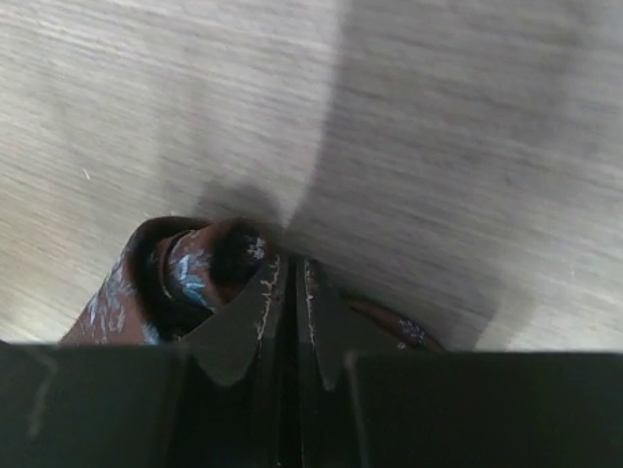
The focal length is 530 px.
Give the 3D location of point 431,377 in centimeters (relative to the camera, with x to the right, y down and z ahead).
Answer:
(0.8, 0.9, 3.5)

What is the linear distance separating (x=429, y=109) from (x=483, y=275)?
0.142ft

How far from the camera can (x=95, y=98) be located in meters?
0.145

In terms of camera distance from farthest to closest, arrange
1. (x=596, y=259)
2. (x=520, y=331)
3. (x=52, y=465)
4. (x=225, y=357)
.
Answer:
(x=520, y=331) → (x=596, y=259) → (x=225, y=357) → (x=52, y=465)

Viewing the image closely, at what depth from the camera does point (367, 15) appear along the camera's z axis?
97 mm

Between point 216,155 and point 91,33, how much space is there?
0.044 metres

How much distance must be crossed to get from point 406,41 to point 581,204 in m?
0.046

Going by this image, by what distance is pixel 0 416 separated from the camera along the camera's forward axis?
0.105 ft

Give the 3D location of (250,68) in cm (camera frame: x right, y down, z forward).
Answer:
(-1.3, -3.7, 11.6)

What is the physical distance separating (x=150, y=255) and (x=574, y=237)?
0.328ft

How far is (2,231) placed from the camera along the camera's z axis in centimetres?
22.7

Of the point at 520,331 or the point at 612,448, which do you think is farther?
the point at 520,331

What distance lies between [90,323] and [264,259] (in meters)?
0.050

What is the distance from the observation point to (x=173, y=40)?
120mm

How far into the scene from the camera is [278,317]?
0.342 feet

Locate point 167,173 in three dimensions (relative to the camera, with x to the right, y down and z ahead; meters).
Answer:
(-0.041, -0.018, 0.152)

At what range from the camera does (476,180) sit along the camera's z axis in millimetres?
110

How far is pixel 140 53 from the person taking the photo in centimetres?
12.7

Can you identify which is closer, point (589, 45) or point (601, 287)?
point (589, 45)

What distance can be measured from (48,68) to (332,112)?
0.088 meters

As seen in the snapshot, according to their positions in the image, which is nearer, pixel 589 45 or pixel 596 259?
pixel 589 45

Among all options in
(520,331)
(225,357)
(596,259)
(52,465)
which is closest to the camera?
(52,465)

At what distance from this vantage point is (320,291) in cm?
11.3
